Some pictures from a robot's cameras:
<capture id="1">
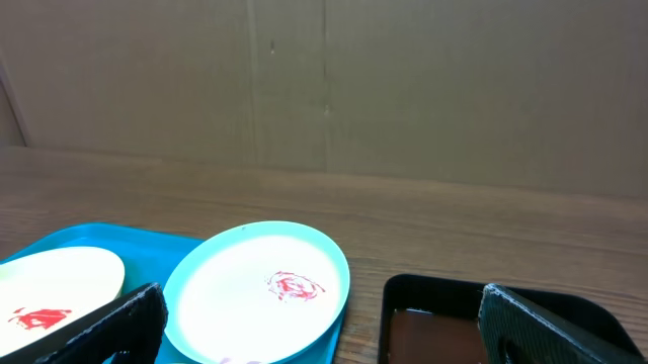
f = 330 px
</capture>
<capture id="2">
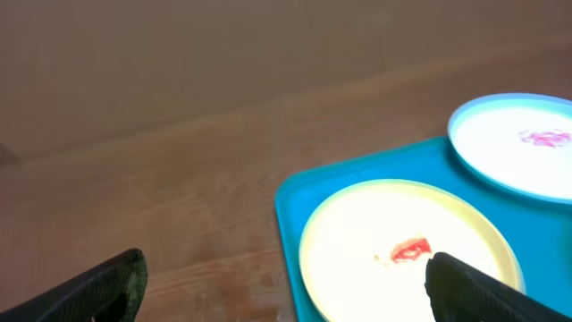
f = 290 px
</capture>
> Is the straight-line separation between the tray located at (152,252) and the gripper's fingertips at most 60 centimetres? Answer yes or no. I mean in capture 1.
Yes.
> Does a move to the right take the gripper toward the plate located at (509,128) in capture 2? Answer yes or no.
Yes.
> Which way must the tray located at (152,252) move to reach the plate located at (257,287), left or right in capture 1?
right
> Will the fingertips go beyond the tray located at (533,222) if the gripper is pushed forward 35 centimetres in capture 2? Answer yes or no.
Yes.
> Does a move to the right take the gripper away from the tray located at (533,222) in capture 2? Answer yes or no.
No.
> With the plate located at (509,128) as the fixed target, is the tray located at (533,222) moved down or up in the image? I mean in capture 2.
up
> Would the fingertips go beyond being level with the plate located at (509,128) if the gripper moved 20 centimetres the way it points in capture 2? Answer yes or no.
No.
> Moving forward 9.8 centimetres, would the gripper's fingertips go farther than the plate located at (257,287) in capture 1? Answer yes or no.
No.
